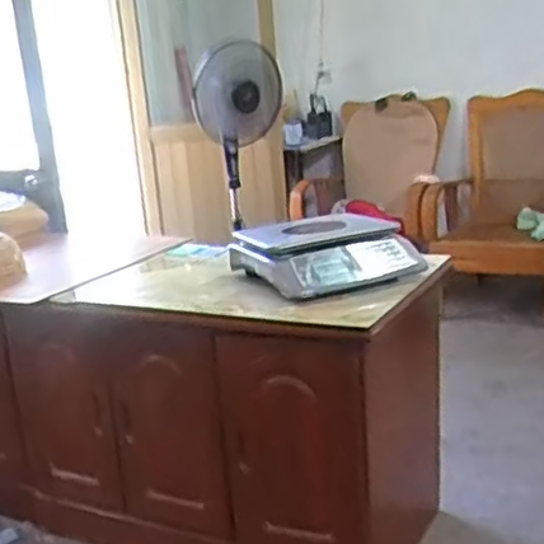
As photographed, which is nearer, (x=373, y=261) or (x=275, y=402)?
(x=275, y=402)

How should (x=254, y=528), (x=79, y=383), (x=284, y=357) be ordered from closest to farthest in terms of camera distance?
1. (x=284, y=357)
2. (x=254, y=528)
3. (x=79, y=383)

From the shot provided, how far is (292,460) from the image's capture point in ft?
5.532

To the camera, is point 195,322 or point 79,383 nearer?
point 195,322

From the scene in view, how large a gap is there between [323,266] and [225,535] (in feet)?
2.209

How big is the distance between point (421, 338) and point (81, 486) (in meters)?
0.951

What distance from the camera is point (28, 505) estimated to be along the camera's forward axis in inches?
86.64

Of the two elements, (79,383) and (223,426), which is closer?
(223,426)

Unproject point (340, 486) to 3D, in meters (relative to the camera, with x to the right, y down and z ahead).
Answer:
(0.142, 0.447, 1.648)

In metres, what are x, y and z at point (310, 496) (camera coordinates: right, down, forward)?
(0.083, 0.479, 1.685)

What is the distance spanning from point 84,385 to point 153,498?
32.7 centimetres

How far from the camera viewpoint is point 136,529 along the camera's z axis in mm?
2008

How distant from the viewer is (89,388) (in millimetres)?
1969

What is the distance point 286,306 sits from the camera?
164.8cm

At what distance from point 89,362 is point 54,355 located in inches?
4.27

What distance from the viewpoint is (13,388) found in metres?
2.078

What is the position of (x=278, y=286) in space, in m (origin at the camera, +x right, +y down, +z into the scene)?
(0.015, 0.033, 1.732)

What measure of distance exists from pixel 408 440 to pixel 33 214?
141.4cm

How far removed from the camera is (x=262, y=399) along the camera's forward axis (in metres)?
1.691

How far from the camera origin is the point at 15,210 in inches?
103.89

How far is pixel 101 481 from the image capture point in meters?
2.000

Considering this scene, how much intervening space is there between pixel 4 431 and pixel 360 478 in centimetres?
103.7

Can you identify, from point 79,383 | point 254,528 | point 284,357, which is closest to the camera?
point 284,357
